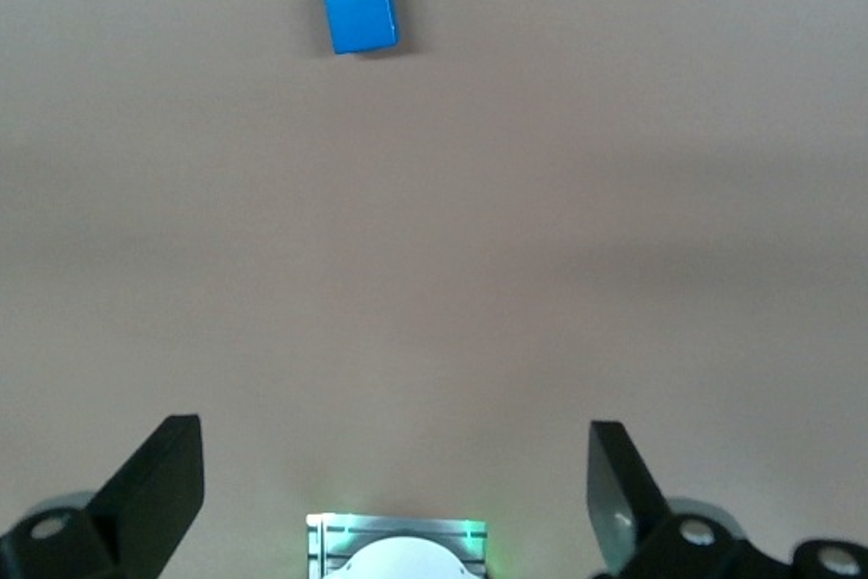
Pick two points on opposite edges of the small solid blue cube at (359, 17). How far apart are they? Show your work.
Actual size ~ 5.3 cm
Edge pixels: (328, 23), (395, 12)
Apparent size = sqrt((395 - 328)**2 + (23 - 12)**2) = 68 px
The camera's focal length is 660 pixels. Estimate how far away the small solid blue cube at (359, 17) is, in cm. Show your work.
Depth = focal length * actual size / apparent size = 660 * 5.3 / 68 = 51.4 cm
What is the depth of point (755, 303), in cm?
63.8
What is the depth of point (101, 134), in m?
0.582
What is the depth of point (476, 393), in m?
0.664
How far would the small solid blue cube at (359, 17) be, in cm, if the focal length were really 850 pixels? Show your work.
Depth = focal length * actual size / apparent size = 850 * 5.3 / 68 = 66.2 cm
